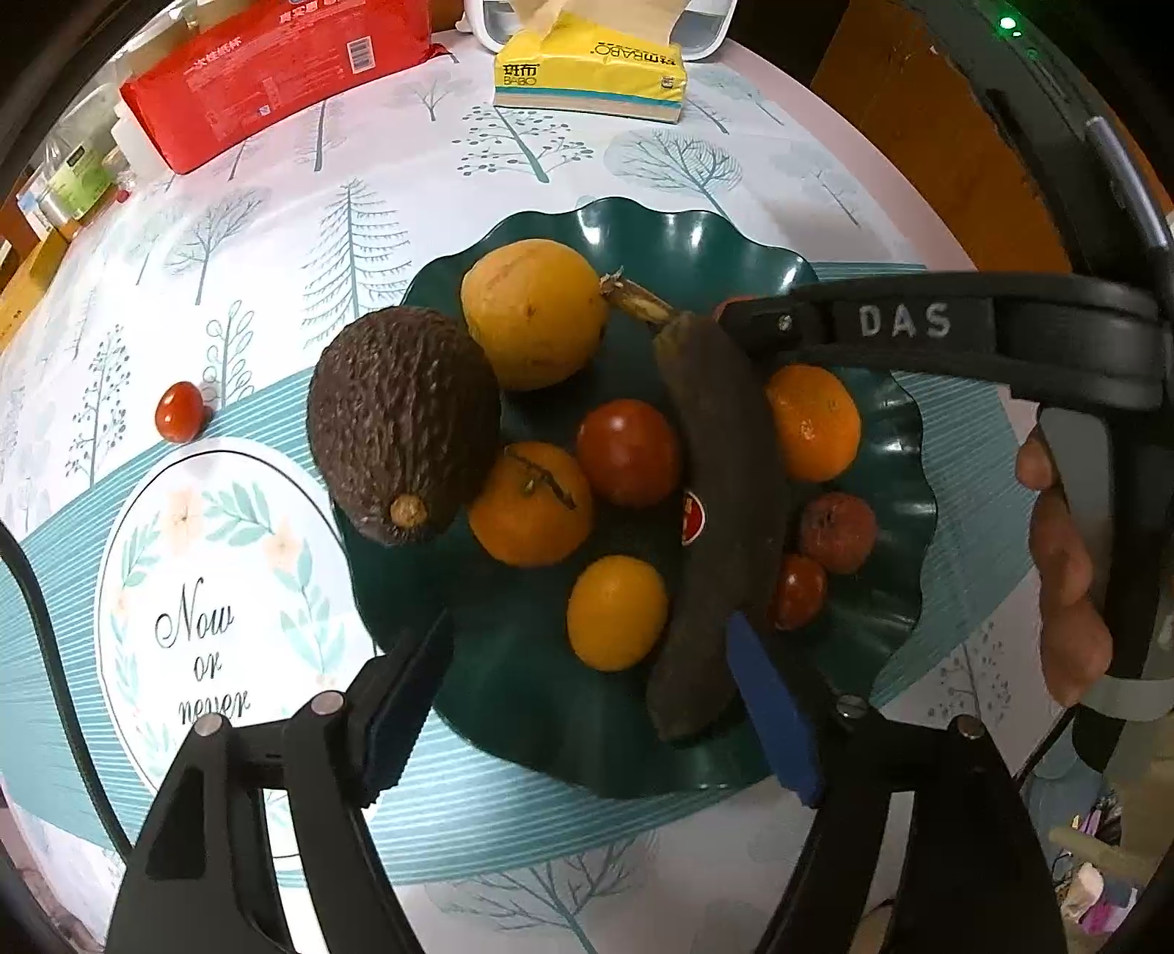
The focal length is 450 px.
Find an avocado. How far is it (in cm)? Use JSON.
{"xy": [405, 422], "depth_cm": 10.1}
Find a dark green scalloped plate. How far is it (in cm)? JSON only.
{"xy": [741, 242], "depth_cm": 18.1}
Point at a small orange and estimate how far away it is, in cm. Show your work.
Location: (616, 613)
Endpoints: (568, 598), (663, 630)
Size in pixels = √((663 − 568)² + (630 − 598)²) = 100 px
Physical size ≈ 3.0 cm
Distance from the camera = focal length × physical size ÷ size in pixels = 450 × 3.0 ÷ 100 = 13.5 cm
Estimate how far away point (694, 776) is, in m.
0.123
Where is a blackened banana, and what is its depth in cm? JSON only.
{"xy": [723, 469], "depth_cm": 13.5}
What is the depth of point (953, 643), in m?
0.166
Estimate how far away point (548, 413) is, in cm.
17.0
